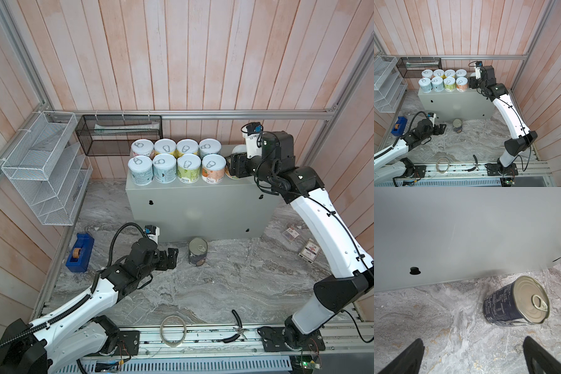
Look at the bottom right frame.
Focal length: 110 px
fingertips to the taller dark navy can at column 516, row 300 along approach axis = 6.6 cm
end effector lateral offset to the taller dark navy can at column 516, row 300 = right: 6.5 cm
